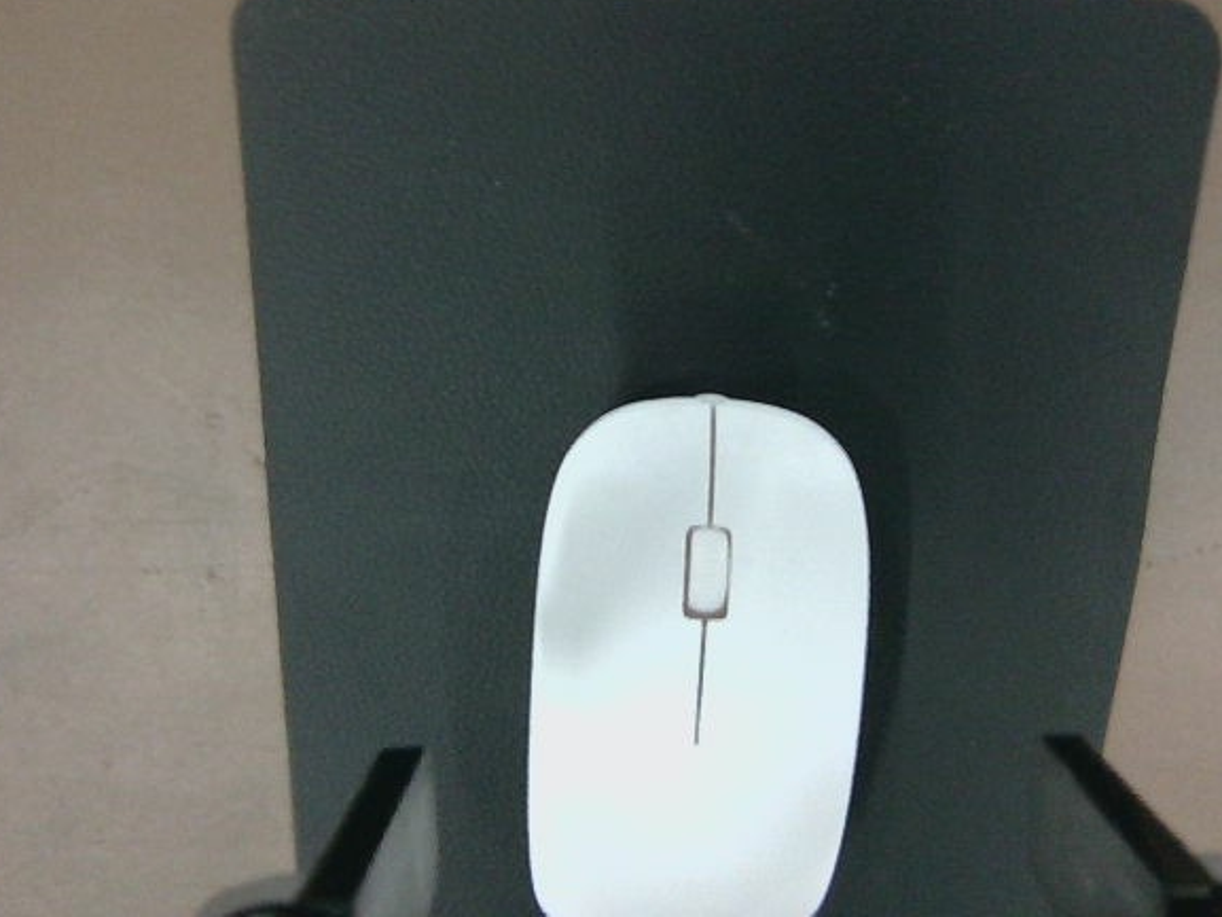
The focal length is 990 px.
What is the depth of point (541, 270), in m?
0.176
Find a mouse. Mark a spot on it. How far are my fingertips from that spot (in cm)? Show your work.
Where the fingertips would meet: pixel (724, 763), depth ~ 16.0 cm
Mouse: pixel (702, 583), depth ~ 17.2 cm
Forward = object depth - fingertip depth = 17.2 - 16.0 = 1.2 cm
Right of the fingertips ~ -0.3 cm
Down from the fingertips ~ -2.7 cm
Straight-line distance = sqrt(forward**2 + right**2 + down**2) = sqrt(1.2**2 + (-0.3)**2 + (-2.7)**2) = 3.0 cm
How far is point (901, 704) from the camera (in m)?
0.200
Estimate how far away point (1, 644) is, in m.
0.194
